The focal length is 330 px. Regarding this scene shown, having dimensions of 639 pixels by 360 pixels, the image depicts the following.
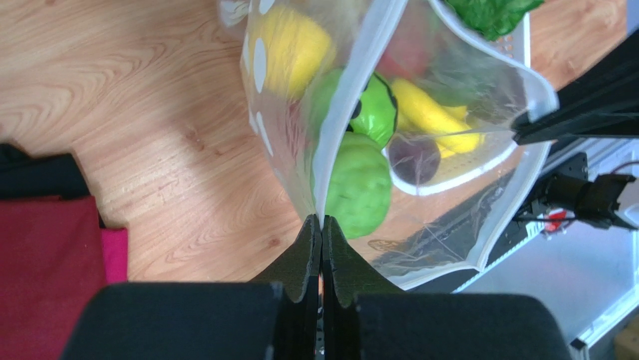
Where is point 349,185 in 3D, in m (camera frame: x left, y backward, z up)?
(-0.015, -0.193, -0.001)

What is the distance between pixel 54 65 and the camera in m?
0.309

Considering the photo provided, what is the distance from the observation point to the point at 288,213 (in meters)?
0.438

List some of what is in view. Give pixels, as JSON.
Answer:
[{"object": "zipper", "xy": [352, 97]}]

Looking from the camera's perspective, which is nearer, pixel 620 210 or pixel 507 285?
pixel 620 210

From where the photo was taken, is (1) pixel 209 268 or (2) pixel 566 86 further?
(1) pixel 209 268

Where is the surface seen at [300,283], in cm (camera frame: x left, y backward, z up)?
(0.5, -7.5, -2.3)

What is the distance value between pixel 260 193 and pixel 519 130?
308 mm

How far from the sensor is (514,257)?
637 mm

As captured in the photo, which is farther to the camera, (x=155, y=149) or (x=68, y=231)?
(x=155, y=149)

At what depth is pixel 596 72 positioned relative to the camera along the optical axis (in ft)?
0.503

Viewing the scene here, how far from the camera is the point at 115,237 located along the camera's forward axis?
0.347 meters

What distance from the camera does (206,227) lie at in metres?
0.402

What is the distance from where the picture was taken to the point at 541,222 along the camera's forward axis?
25.36 inches

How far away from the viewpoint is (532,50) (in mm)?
530

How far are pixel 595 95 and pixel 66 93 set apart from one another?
0.422 m

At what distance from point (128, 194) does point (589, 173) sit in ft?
2.725

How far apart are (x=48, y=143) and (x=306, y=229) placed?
1.117ft
